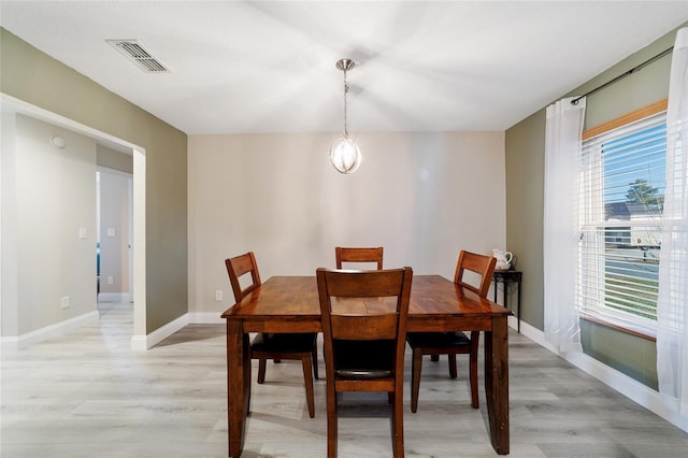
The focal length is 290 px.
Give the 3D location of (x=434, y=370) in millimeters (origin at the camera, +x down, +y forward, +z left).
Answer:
(1157, 2393, -744)

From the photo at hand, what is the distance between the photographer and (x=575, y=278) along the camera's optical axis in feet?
7.63

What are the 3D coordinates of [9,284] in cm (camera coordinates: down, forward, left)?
(53, 282, 323)

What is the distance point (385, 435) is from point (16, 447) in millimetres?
1966

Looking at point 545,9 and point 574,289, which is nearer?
point 545,9

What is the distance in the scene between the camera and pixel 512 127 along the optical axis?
330 cm

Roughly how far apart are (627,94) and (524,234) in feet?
4.86

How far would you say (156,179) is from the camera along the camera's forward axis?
9.68 feet

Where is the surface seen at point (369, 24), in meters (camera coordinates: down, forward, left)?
(-1.12, 1.60, -0.14)

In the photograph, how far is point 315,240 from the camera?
348 centimetres

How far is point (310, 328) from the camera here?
1418mm

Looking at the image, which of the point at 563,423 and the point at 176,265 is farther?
the point at 176,265

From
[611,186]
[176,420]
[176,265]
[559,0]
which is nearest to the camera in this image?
[559,0]

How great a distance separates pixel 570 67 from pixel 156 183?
3674 mm

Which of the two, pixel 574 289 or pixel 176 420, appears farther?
pixel 574 289

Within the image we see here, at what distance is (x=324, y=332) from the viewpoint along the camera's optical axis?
132cm

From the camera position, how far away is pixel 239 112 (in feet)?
9.32

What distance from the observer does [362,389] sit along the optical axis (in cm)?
137

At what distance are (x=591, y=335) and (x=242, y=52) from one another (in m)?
3.27

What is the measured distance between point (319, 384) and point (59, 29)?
2.73 metres

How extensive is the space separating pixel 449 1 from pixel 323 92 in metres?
1.21

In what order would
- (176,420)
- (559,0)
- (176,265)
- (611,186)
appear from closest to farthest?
1. (559,0)
2. (176,420)
3. (611,186)
4. (176,265)

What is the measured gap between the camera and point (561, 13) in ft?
5.05
